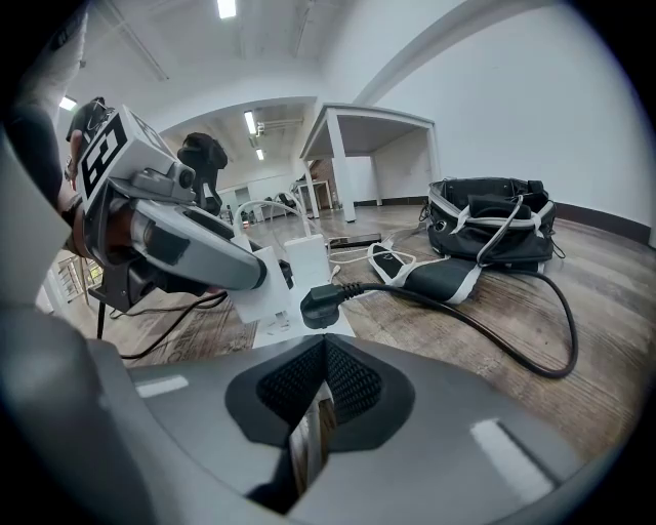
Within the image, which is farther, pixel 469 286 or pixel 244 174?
pixel 244 174

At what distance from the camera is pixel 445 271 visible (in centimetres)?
15.8

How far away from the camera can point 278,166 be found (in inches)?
208.48

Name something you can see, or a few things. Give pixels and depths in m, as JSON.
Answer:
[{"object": "black plug", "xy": [319, 303], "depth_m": 0.134}]

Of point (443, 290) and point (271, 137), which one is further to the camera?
point (271, 137)

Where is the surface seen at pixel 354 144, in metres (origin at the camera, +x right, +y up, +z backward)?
(0.288, 1.211, -1.398)

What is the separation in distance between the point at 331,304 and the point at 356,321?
57 mm

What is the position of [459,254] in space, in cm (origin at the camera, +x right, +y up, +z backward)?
(23.1, 0.7, -22.0)

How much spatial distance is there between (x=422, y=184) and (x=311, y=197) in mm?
1265

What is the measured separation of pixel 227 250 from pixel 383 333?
6.26 inches

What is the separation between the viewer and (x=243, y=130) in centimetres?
389.2

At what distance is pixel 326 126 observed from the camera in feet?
2.924

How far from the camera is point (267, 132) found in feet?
13.283

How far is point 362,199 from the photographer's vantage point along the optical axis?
2545 millimetres

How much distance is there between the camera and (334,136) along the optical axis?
807 millimetres

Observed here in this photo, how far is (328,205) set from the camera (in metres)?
4.201

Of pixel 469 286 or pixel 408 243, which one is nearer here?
pixel 469 286

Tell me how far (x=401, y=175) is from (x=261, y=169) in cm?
553.4
